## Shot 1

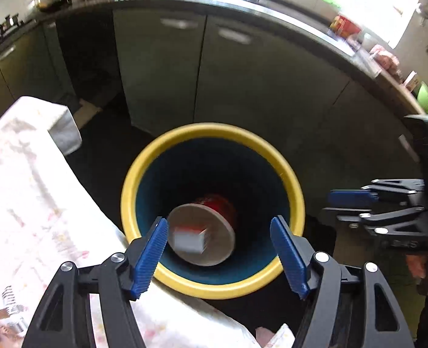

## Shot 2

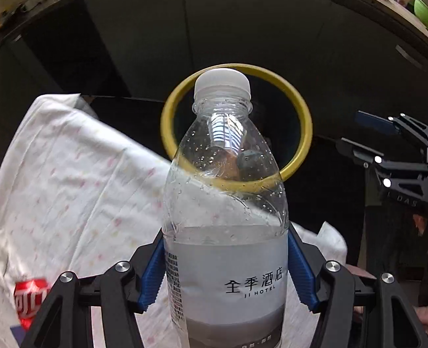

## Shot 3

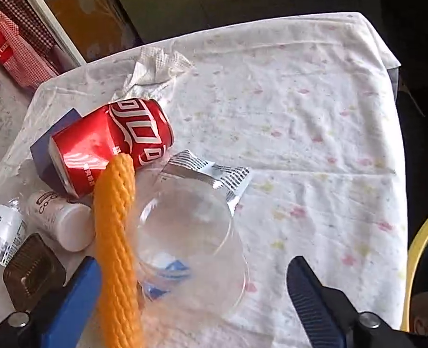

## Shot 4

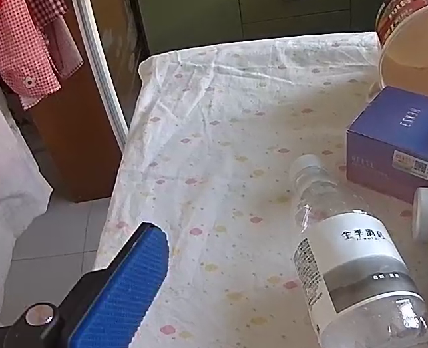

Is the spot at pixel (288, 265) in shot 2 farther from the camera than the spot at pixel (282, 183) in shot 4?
nope
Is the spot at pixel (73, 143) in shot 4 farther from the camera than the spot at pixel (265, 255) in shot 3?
yep
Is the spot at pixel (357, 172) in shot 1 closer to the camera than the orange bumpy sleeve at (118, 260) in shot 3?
nope
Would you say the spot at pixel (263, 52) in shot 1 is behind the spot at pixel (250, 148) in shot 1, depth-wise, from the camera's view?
yep
